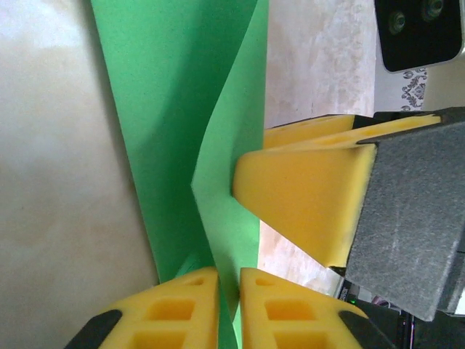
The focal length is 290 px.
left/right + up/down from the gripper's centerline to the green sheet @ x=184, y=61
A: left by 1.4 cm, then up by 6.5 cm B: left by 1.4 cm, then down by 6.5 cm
A
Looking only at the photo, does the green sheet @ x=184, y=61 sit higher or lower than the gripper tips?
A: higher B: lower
A
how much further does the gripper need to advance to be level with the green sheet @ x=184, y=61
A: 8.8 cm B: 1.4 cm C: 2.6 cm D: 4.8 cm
C
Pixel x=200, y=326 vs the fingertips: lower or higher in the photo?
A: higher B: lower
B
